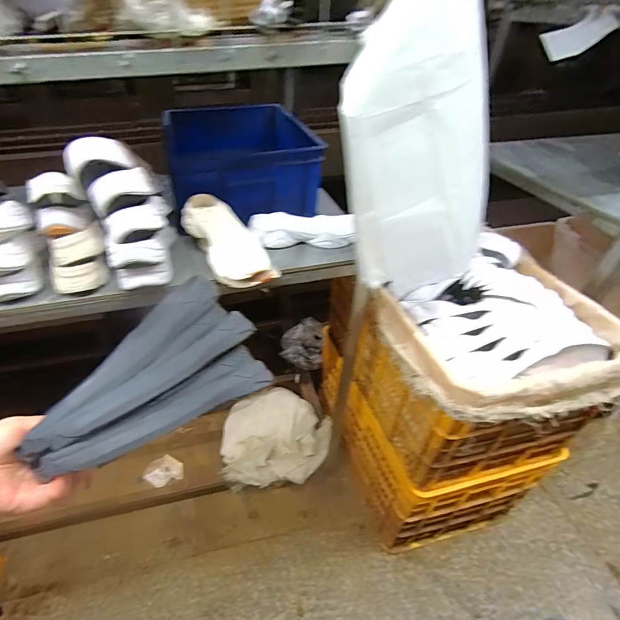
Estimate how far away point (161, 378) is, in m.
0.36
